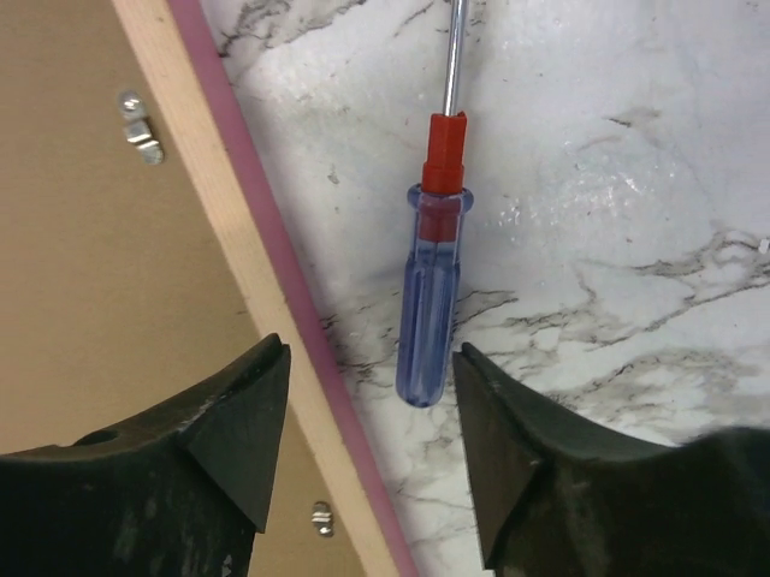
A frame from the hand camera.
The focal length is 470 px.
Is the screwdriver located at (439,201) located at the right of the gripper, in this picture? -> Yes
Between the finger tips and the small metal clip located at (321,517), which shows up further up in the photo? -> The finger tips
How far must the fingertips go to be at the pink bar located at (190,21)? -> 11.2 centimetres
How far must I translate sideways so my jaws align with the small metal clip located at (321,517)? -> Left by 2.6 centimetres
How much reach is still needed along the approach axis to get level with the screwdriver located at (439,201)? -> 3.3 centimetres
